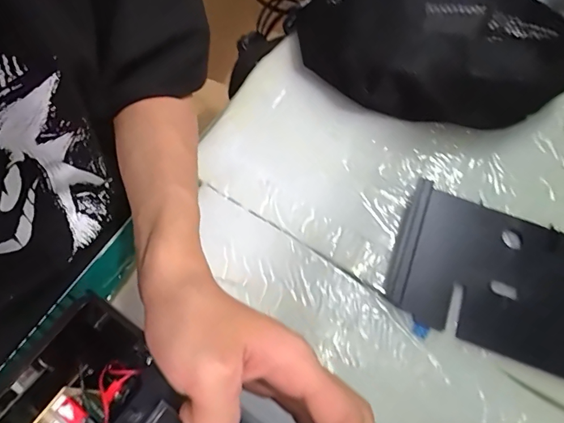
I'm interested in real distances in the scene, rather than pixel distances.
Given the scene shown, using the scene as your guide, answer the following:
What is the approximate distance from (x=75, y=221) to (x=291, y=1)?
329 mm

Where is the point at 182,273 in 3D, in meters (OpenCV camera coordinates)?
(-0.050, 0.031, 0.212)

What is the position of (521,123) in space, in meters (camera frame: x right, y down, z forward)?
(0.229, -0.085, 0.403)

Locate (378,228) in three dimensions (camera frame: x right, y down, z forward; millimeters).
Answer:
(87, 15, 375)

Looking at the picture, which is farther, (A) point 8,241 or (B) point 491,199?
(B) point 491,199

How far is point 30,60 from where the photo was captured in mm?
223

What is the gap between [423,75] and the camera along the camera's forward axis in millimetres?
382

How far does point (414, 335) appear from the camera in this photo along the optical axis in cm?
33.8

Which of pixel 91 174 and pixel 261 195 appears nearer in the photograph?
pixel 91 174

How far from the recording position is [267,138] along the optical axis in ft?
1.363

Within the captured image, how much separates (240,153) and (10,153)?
0.193 metres

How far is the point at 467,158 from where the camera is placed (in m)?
0.411

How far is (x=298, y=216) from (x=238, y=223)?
54 millimetres

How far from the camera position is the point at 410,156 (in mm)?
409

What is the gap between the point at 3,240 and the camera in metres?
0.284

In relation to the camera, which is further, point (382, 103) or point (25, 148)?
point (382, 103)

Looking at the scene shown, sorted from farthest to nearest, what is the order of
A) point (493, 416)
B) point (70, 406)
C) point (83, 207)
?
point (83, 207), point (493, 416), point (70, 406)

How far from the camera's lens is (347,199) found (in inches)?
15.26

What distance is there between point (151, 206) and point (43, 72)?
0.093 meters

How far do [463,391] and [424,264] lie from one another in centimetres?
10.3

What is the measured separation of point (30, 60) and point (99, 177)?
12.9 cm

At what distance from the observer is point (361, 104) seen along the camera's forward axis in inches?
16.69

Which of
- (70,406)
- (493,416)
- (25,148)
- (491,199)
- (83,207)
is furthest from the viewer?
(491,199)
